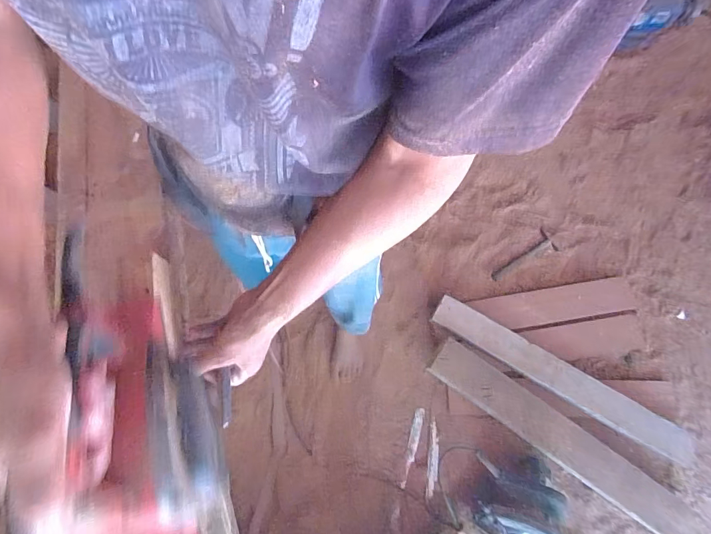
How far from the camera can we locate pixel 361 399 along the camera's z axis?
118.1cm

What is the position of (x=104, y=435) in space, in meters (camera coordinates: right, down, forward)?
(-0.175, 0.117, 0.259)

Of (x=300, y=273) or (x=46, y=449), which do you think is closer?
(x=46, y=449)

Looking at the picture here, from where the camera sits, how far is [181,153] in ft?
1.322

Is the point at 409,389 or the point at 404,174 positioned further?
the point at 409,389

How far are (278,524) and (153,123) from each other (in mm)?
1040

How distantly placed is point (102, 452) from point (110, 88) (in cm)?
26.0

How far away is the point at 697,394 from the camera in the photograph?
3.563 ft

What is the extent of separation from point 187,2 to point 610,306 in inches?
52.73

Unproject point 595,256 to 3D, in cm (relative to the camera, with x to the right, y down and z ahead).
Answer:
(75.3, -3.5, 129.7)

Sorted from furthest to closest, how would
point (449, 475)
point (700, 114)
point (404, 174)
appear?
point (700, 114), point (449, 475), point (404, 174)

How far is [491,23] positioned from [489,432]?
1115 mm

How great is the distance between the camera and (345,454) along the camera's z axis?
1.121m

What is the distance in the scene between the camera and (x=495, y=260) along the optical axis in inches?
50.30

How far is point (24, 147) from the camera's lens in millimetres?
256

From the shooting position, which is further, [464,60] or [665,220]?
[665,220]

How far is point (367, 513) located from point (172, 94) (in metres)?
1.114

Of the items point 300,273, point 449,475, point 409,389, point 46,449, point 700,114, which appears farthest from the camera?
point 700,114

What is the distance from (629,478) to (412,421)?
52.5 centimetres

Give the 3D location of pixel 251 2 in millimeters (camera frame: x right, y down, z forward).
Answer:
(-48, -120, 174)

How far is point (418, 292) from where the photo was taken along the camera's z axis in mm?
1261

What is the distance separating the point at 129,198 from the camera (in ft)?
1.706

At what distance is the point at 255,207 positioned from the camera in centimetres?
42.3
